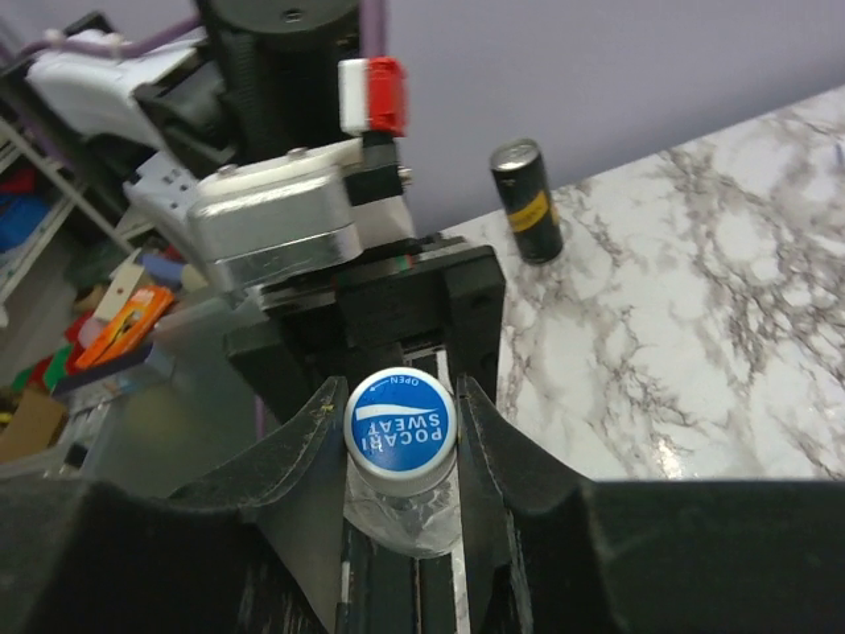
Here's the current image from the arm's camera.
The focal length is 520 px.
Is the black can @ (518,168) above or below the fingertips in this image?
above
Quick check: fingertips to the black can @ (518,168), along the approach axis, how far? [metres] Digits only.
0.379
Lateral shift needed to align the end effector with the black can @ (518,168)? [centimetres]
10.4 to the right
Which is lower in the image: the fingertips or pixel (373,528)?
pixel (373,528)
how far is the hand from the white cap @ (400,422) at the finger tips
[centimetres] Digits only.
2.7
